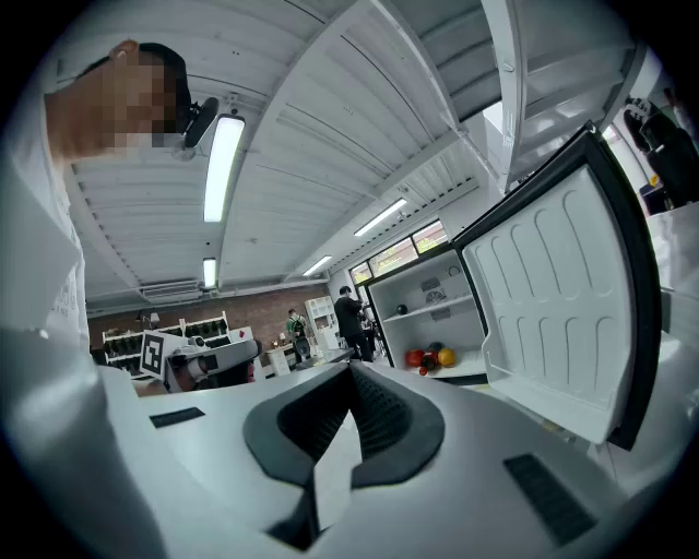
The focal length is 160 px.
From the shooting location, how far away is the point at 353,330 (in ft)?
8.507

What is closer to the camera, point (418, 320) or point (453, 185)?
point (418, 320)

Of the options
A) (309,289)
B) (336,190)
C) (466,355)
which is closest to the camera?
(466,355)

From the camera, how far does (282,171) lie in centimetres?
168.6

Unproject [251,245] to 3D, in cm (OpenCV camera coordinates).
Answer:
(-188.5, -63.1, 288.3)

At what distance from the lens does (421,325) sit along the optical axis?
75.4 centimetres

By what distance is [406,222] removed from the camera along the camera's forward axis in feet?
13.258

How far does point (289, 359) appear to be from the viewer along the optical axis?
162.57 inches

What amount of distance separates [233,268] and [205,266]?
1221mm

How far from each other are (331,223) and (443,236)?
8.729 ft

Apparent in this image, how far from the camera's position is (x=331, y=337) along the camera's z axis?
4.966 meters

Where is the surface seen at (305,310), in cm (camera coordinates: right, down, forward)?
(-139.1, 102.6, 502.1)

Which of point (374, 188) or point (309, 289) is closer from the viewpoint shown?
point (374, 188)

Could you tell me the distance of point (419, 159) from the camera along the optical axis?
1.986m

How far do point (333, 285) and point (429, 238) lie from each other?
3113mm

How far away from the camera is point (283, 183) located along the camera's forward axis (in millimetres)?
1871

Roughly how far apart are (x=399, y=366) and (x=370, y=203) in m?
2.578

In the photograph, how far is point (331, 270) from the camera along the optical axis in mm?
5277

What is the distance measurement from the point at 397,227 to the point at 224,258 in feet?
13.136

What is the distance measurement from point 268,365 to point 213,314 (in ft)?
6.342

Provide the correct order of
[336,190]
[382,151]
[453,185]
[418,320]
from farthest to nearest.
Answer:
[453,185]
[336,190]
[382,151]
[418,320]

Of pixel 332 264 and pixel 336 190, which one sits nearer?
pixel 336 190

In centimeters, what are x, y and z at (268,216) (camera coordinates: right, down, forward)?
(-127.9, -96.0, 235.5)
